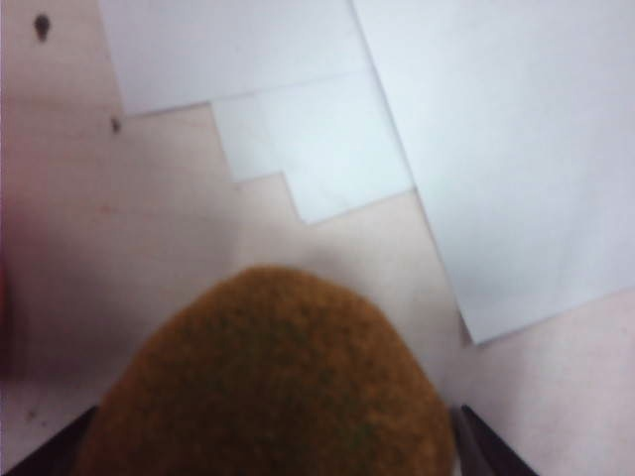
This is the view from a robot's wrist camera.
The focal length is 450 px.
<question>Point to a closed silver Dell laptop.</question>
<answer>No closed silver Dell laptop visible.</answer>
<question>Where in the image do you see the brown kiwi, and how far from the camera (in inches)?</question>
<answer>column 267, row 377, 3.7 inches</answer>
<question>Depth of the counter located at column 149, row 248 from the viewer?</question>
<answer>3.8 inches.</answer>
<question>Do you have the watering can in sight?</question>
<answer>No.</answer>
